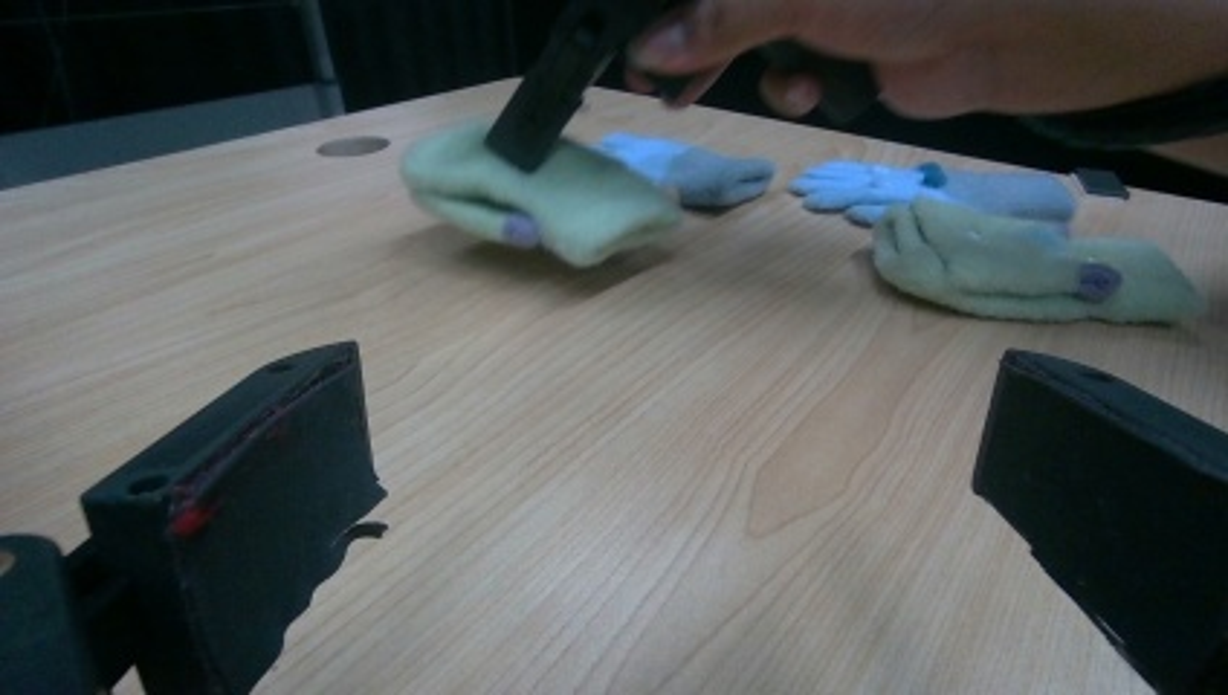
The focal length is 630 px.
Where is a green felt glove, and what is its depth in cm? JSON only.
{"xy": [580, 209], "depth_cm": 25.4}
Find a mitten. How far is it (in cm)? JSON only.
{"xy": [855, 186], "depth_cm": 34.9}
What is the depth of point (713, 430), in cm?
19.6
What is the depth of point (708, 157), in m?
0.373
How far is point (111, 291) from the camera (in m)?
0.272
